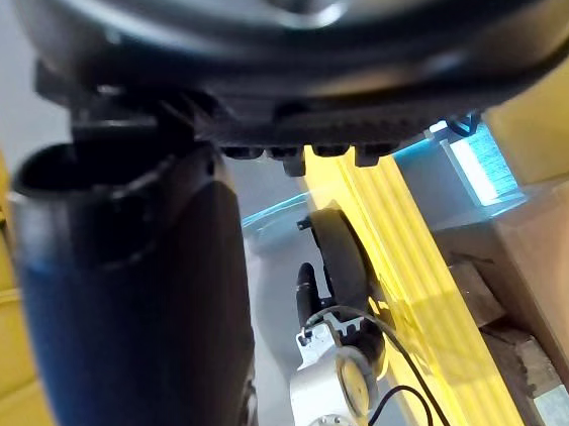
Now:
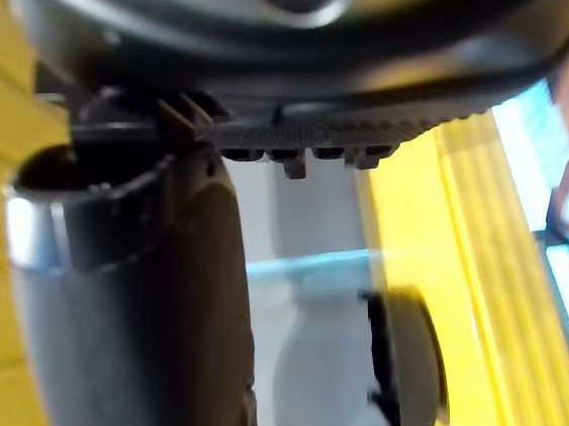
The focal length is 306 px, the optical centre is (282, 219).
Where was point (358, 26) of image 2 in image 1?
on the gripper
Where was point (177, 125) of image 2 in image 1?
on the gripper
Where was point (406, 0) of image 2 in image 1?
on the gripper
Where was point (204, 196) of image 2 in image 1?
on the gripper
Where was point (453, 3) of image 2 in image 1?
on the gripper
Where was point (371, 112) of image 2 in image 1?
on the gripper
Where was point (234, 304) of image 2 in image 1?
on the gripper
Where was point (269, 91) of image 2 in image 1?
on the gripper
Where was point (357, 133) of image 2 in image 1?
on the gripper
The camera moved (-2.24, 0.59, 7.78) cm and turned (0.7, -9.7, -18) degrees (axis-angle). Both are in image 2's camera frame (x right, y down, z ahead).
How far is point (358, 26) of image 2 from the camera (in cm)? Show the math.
Match in image 1: it moves with the camera, so can't triangulate
Depth by eye ≈ 4.8 cm
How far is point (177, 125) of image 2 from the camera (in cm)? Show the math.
Match in image 1: it moves with the camera, so can't triangulate
Depth by eye ≈ 6.1 cm
